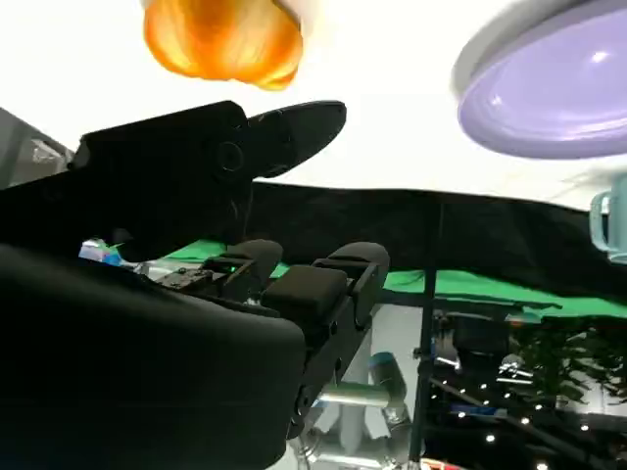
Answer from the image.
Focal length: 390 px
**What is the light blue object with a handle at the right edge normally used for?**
Holding drinks

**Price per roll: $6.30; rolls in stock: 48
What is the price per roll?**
The price per roll is $6.30.

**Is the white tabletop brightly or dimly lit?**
It is very brightly lit and looks washed out.

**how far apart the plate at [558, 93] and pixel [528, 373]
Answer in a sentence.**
The plate at [558, 93] and pixel [528, 373] sit about 4.9 meters from each other.

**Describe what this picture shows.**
A black robotic gripper reaches over a white table holding a bread-like item, a purple dish and part of a light blue mug, with a cluttered, dark room beyond.

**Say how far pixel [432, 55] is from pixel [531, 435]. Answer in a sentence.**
A string stretched from pixel [432, 55] to pixel [531, 435] would measure 5.5 meters.

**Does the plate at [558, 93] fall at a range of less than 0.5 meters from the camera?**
Yes.

